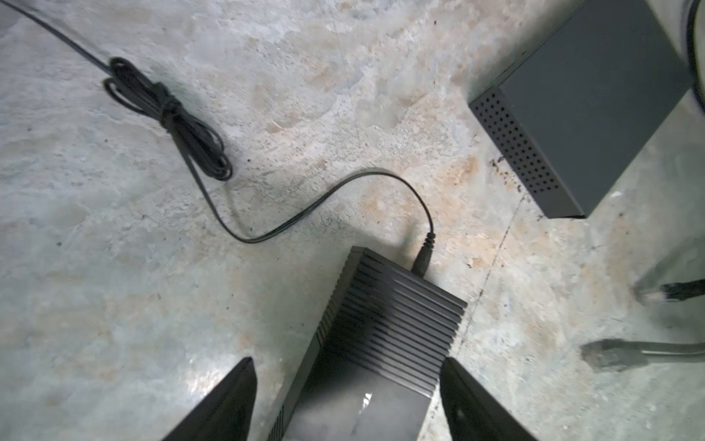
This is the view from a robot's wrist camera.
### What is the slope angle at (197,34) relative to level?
Around 0 degrees

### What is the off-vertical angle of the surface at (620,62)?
Around 90 degrees

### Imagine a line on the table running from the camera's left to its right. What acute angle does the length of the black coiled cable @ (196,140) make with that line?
Around 39 degrees

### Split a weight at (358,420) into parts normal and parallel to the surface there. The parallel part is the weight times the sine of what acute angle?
Around 1 degree

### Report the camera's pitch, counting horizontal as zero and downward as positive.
Around 76 degrees

